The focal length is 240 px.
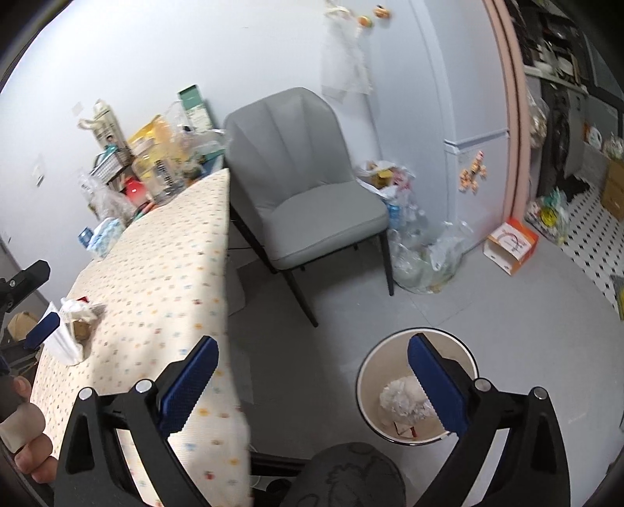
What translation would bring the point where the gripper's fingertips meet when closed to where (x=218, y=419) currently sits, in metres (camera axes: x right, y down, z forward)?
(-0.075, 0.084, 0.023)

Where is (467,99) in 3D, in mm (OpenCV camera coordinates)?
(531, -576, 537)

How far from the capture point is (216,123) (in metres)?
0.87

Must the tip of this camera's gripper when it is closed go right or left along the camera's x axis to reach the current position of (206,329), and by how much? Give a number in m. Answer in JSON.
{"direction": "left", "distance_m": 0.106}

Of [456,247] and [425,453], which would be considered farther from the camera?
[456,247]

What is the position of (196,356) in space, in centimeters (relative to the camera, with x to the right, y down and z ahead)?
(-4.8, 3.7, 8.7)

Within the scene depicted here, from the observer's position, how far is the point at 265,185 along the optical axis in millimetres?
940

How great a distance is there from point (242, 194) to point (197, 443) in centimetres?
94.4

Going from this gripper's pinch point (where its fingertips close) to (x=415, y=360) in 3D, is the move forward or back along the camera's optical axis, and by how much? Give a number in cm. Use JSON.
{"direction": "back", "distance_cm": 3.0}

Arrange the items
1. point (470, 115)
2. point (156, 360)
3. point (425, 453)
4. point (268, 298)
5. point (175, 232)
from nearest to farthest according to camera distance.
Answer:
point (156, 360)
point (175, 232)
point (425, 453)
point (470, 115)
point (268, 298)

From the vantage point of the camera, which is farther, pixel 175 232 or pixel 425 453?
pixel 425 453

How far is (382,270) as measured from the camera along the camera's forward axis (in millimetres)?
1124

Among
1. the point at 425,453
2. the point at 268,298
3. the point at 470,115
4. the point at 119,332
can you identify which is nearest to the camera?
the point at 119,332

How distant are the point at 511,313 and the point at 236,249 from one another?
4.626ft

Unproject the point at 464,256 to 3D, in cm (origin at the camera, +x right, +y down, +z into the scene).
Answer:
(75.5, -5.8, 101.5)

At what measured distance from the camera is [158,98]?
2.280ft

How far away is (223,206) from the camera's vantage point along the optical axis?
16.84 inches

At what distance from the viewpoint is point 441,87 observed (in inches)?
20.65

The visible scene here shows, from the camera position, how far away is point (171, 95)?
71.2cm

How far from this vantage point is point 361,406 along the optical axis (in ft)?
1.25

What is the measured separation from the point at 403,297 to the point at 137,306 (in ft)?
3.18

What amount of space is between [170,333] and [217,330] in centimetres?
5.0

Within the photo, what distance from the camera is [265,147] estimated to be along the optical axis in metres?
0.89

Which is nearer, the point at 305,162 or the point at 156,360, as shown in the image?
the point at 156,360

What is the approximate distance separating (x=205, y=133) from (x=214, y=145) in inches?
2.14

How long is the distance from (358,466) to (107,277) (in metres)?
0.60

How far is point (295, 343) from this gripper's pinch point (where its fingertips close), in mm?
926
